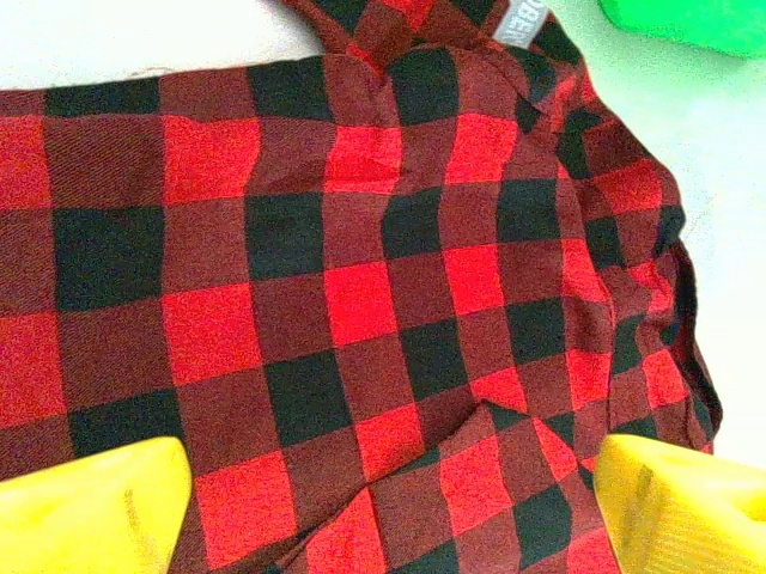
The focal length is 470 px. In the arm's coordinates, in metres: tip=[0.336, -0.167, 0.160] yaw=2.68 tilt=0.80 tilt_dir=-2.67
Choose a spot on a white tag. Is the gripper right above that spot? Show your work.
White tag: at (524, 17)
Going straight down, the gripper lands at: (234, 409)
Offset right in the image ≈ 0.189 m
Offset up in the image ≈ 0.264 m
Image right, in the arm's axes = (cos(yaw), sin(yaw)) = (cos(2.68), sin(2.68)) = (-0.895, 0.445)
Image up, in the arm's axes = (-sin(yaw), cos(yaw)) = (-0.445, -0.895)
Move = offset right × image right + offset up × image up = 0.189 × (-0.895, 0.445) + 0.264 × (-0.445, -0.895) = (-0.287, -0.152) m
New position = tip + move = (0.336, -0.167) + (-0.287, -0.152) = (0.049, -0.319) m
Length of the move = √((-0.287)² + (-0.152)²) = 0.325 m
Lined up (within 0.02 m)? 0.325 ≥ 0.02, so no
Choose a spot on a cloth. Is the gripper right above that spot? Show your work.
Cloth: at (365, 260)
Going straight down, the gripper lands at: (234, 409)
Offset right in the image ≈ 0.065 m
Offset up in the image ≈ 0.074 m
Image right, in the arm's axes = (cos(yaw), sin(yaw)) = (cos(2.68), sin(2.68)) = (-0.895, 0.445)
Image up, in the arm's axes = (-sin(yaw), cos(yaw)) = (-0.445, -0.895)
Move = offset right × image right + offset up × image up = 0.065 × (-0.895, 0.445) + 0.074 × (-0.445, -0.895) = (-0.091, -0.037) m
New position = tip + move = (0.336, -0.167) + (-0.091, -0.037) = (0.245, -0.204) m
Length of the move = √((-0.091)² + (-0.037)²) = 0.098 m
Lined up (within 0.02 m)? 0.098 ≥ 0.02, so no
